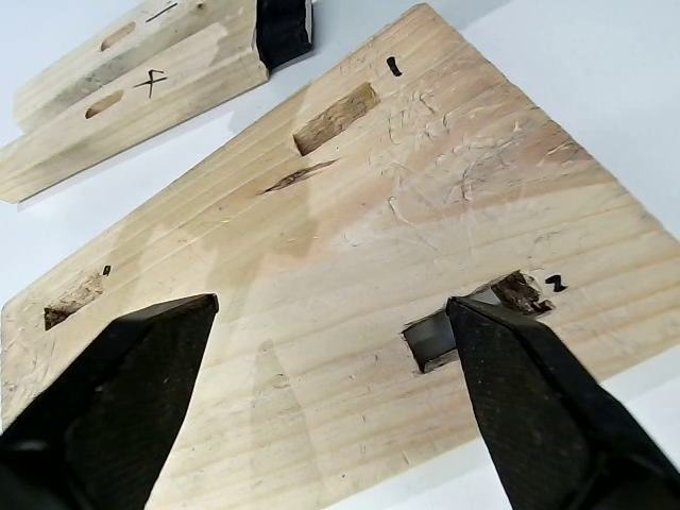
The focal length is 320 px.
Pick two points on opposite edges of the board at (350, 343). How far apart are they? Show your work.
True size ≈ 15.7 cm
Opposite edges: (213, 154), (432, 457)
Size in pixels = √((432 - 213)² + (457 - 154)²) = 374 px
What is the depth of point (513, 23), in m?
0.150
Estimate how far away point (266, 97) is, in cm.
18.9
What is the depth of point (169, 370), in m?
0.075
